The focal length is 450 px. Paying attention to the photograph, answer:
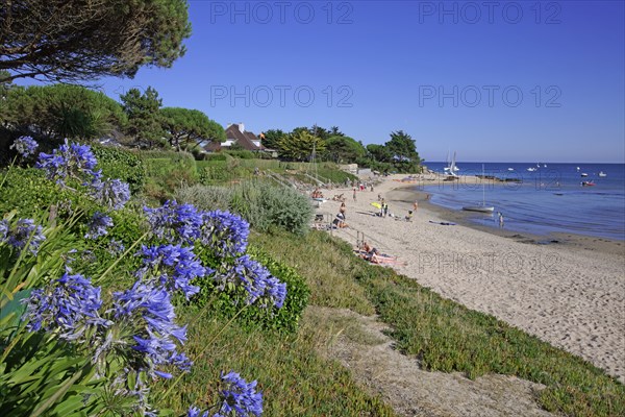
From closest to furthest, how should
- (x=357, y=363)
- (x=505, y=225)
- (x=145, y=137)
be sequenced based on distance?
(x=357, y=363)
(x=505, y=225)
(x=145, y=137)

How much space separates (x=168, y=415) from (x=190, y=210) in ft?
3.29

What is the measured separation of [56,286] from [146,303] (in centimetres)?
48

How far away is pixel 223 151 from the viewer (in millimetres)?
57781

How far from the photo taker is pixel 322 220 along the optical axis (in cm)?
2667

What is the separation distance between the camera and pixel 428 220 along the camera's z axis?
111 ft

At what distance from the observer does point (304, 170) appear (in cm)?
5897

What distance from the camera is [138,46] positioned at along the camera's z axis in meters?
13.8

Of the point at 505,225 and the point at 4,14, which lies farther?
the point at 505,225

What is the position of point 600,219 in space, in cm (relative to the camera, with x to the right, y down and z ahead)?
(2389, 91, 3744)

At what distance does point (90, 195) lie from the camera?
3027mm

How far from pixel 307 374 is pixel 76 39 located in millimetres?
12197

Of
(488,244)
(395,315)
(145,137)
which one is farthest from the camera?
(145,137)

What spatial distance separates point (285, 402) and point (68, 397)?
9.09 feet

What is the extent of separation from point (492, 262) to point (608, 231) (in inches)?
653

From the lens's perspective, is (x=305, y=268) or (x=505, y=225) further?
(x=505, y=225)

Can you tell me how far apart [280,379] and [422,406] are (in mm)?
1729

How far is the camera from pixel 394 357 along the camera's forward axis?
660cm

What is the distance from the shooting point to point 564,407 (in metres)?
5.70

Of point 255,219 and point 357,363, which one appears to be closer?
point 357,363

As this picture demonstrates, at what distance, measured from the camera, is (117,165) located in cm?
1452

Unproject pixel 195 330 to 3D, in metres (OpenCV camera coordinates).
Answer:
(-1.31, 1.36, 5.03)

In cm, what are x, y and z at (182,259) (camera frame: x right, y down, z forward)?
(-55, 21, 191)
